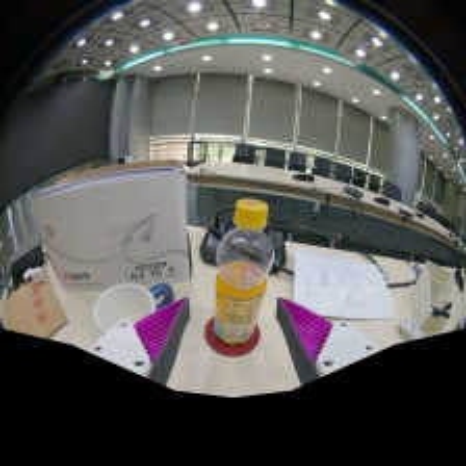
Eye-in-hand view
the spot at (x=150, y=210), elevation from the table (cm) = 16.8
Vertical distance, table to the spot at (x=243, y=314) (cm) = 9.6
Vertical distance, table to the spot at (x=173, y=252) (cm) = 8.2
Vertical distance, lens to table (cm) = 26.7
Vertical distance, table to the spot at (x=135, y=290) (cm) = 7.4
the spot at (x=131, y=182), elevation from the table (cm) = 21.3
